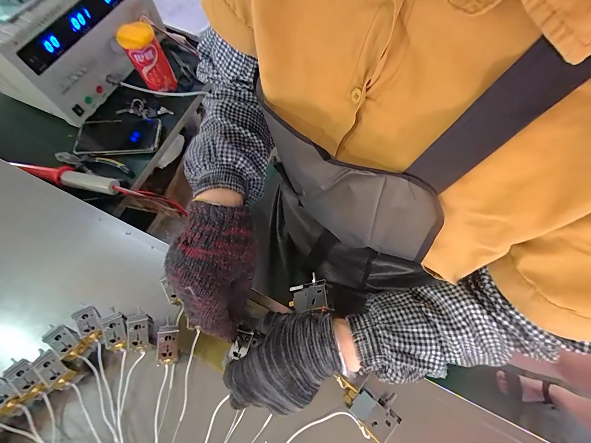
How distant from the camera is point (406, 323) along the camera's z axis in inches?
10.93

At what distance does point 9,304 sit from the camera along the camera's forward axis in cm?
57.1

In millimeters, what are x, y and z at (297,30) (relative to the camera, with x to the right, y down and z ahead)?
(2, -146, 217)

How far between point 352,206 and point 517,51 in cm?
14.6

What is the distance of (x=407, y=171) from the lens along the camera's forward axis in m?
0.201

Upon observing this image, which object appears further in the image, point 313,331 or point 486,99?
point 313,331

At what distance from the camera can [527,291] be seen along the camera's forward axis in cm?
23.0

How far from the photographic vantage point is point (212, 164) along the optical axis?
0.997 feet

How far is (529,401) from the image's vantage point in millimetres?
976

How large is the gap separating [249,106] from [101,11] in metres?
0.460

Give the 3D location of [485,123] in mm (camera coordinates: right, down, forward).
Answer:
(106, -55, 159)

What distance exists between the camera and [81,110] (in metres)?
0.578

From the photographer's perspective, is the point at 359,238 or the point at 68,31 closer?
the point at 359,238

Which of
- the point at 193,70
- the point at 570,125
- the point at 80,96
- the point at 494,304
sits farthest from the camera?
the point at 193,70

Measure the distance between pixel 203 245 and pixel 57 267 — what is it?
0.604m

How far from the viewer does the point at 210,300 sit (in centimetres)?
26.2

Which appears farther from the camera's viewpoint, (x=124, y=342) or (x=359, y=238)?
(x=124, y=342)

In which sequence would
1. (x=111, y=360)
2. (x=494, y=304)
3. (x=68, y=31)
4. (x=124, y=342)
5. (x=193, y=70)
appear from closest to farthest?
(x=494, y=304) → (x=124, y=342) → (x=111, y=360) → (x=68, y=31) → (x=193, y=70)

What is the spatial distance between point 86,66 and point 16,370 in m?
0.533

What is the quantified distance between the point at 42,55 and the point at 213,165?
1.496 feet

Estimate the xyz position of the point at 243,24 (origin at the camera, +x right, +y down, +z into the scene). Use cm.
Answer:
(-5.1, -19.4, 28.1)

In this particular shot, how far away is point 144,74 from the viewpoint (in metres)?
0.577

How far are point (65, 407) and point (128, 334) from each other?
0.155m
